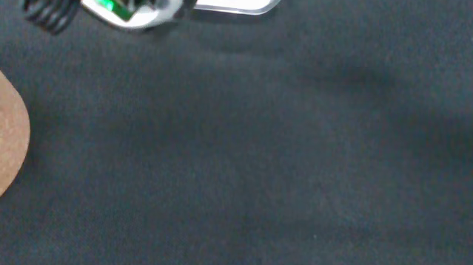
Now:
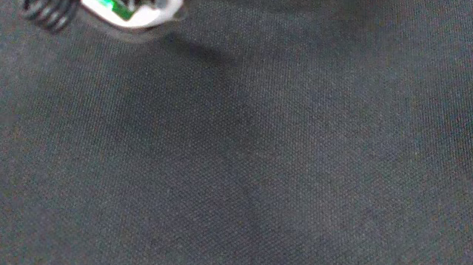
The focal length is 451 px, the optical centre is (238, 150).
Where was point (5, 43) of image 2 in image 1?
[89, 82]
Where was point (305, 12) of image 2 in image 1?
[283, 57]
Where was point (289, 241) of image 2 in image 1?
[272, 202]
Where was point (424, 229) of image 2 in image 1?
[356, 193]
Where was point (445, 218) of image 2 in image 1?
[370, 186]
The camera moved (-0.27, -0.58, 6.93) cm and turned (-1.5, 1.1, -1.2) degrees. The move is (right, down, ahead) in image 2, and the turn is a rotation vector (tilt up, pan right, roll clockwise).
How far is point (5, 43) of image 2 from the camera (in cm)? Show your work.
Same point in image 1: (89, 82)
Lens distortion: small
With the camera's turn undone = (89, 82) rotated by (1.5, -1.1, 1.2) degrees = (80, 66)
Shift in x = 80 − 5 = 75 px
Pixels from centre = 80 − 238 = -158 px
Depth = (focal length × move right − pixels from centre × move ahead) / shift = (451 × (-0.27) − (-158) × 6.93) / 75 = (-121.77 − (-1094.94)) / 75 = 973.17 / 75 = 13.0 cm
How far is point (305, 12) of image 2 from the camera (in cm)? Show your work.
Same point in image 1: (283, 57)
Lens distortion: small
With the camera's turn undone = (283, 57) rotated by (1.5, -1.1, 1.2) degrees = (277, 46)
Shift in y = 46 − 12 = 34 px
Pixels from centre = 46 − 150 = -104 px
Depth = (focal length × move down − pixels from centre × move ahead) / shift = (451 × (-0.58) − (-104) × 6.93) / 34 = (-261.58 − (-720.72)) / 34 = 459.14 / 34 = 13.5 cm
